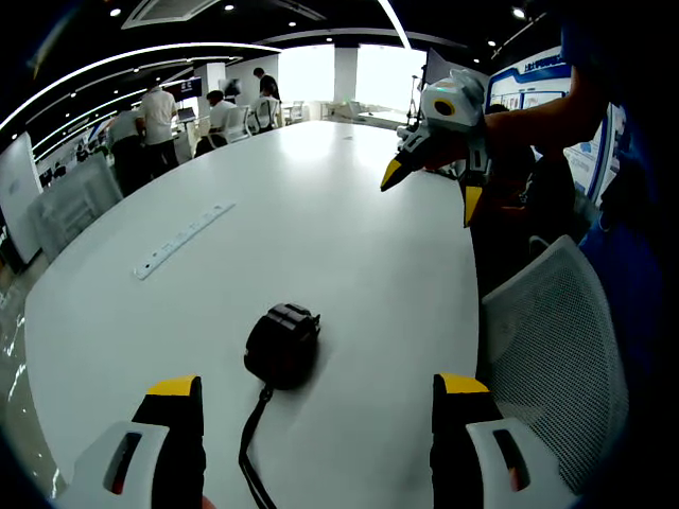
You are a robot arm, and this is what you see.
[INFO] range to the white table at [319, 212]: 47.8 centimetres
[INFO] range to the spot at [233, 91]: 240.4 centimetres
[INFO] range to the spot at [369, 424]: 19.6 centimetres
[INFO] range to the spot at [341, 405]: 21.3 centimetres
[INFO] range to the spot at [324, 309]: 30.4 centimetres
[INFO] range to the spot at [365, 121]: 251.4 centimetres
